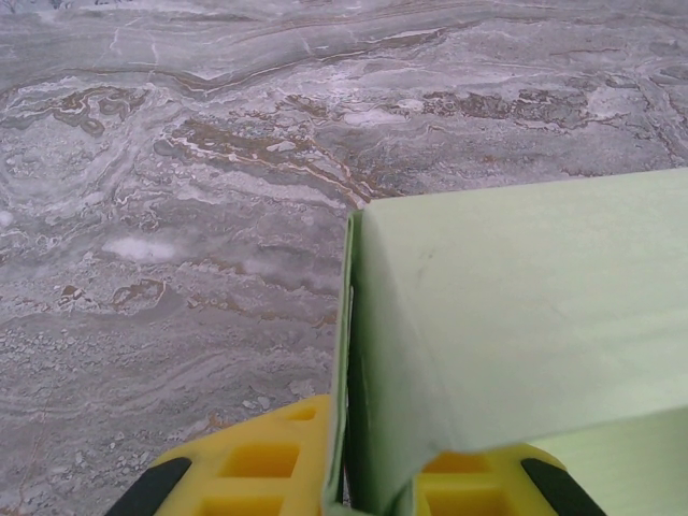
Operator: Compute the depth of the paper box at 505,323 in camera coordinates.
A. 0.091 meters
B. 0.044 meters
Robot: B
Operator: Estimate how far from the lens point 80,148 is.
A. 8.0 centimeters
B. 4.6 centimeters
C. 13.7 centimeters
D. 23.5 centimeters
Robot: D
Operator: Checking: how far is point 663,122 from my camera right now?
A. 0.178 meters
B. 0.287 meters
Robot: B
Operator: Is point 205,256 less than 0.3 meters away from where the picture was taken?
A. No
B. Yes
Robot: B
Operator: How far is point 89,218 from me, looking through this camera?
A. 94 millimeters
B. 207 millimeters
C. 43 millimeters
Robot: B
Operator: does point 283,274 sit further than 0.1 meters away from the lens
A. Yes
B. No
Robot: A
